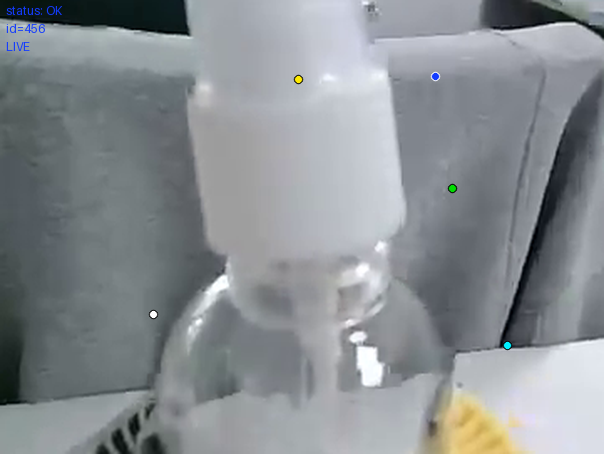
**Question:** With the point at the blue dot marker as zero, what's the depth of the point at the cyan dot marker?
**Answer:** I'd say 10.6 cm.

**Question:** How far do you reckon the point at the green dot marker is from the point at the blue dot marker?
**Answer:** Straight line: 7.0 cm.

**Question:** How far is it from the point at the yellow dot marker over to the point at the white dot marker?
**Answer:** My estimate is 34.7 cm.

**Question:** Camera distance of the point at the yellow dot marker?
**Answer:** I'd estimate 8.8 cm.

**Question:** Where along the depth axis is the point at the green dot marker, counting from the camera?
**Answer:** I'd say 44.1 cm.

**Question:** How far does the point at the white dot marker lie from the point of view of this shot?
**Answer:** Looks like 41.8 cm.

